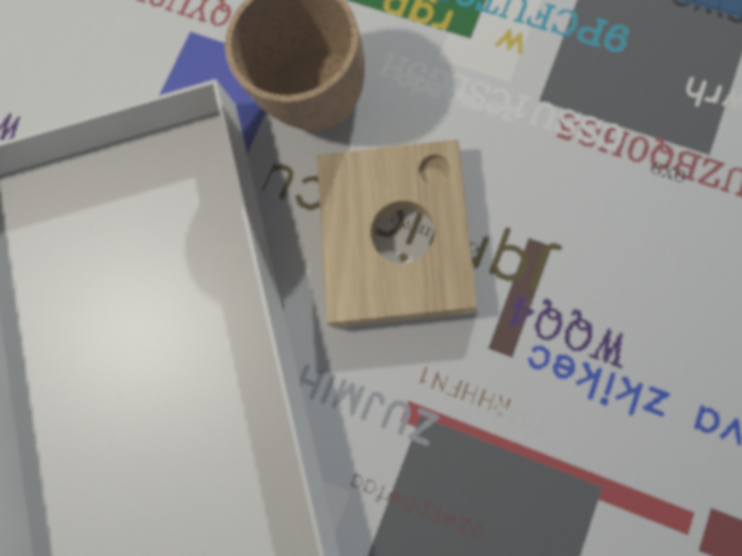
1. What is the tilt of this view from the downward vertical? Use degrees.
14
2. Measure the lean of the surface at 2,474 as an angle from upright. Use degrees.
0
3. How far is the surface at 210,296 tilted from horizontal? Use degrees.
0
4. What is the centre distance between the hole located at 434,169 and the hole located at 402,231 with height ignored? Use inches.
1.2
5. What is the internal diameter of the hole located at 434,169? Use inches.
0.5
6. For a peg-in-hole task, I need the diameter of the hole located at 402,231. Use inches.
1.1
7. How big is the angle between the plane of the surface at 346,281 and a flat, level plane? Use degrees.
0
